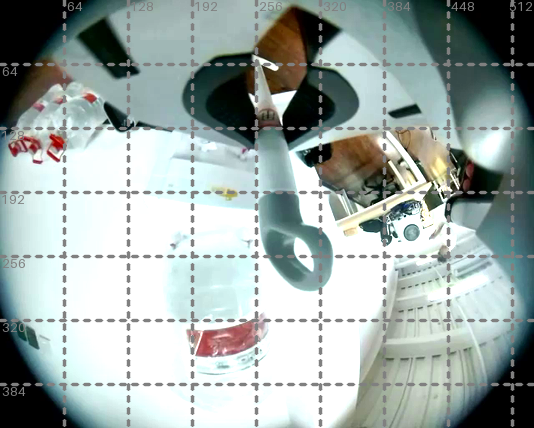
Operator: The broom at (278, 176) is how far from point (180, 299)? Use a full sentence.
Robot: The vector from point (180, 299) to the broom at (278, 176) has a length of 10.7 inches.
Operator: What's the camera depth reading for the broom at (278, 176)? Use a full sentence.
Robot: The estimated depth of the broom at (278, 176) from the camera is 2.9 inches.
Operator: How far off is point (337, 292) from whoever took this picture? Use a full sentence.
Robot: From the viewpoint of this photo, point (337, 292) is 23.2 inches away.
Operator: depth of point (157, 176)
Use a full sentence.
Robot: Point (157, 176) is at a depth of 7.5 inches.
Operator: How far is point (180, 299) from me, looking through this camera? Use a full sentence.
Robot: In camera coordinates, point (180, 299) has a depth of 7.2 inches.
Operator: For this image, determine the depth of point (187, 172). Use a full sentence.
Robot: From the viewpoint of this photo, point (187, 172) is 8.7 inches away.
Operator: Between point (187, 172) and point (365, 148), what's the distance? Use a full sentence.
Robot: As the crow flies, point (187, 172) to point (365, 148) is 80.5 inches.
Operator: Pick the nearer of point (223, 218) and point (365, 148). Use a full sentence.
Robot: Between point (223, 218) and point (365, 148), the one that comes first in depth is point (223, 218).
